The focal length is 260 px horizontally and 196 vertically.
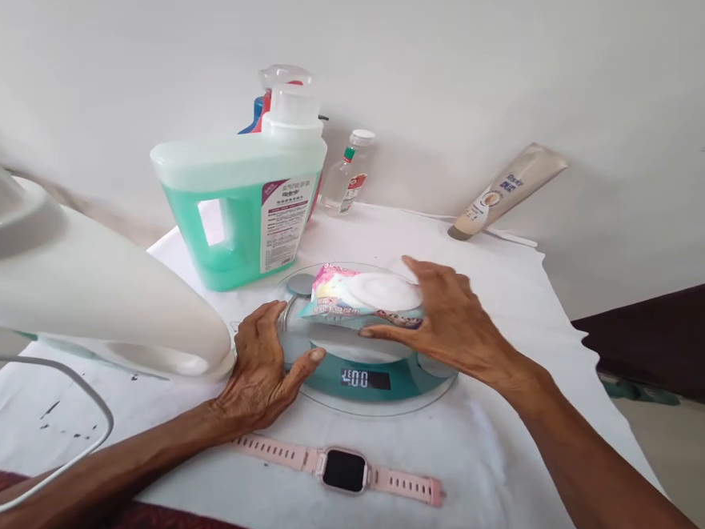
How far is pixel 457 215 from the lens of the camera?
25.27 inches

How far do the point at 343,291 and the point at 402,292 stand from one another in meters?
0.067

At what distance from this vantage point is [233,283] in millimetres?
353

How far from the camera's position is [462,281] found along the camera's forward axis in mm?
315

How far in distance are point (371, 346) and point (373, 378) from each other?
61 millimetres

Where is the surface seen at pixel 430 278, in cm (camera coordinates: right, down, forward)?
(7.9, 1.9, 29.1)

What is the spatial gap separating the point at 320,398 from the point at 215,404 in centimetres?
11.6

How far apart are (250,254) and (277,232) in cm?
5.5

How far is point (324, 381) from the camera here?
29.4 centimetres

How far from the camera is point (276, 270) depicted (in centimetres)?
39.0

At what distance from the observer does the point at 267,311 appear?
0.913ft

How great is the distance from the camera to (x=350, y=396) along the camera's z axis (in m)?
0.298

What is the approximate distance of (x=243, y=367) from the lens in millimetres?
243

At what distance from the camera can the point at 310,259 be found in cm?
46.3

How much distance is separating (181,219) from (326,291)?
0.184 metres

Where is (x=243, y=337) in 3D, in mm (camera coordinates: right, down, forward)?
(-123, 109, 268)

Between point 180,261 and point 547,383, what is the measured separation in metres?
0.460

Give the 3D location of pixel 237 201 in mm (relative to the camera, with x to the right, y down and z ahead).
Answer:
(-116, -85, 246)
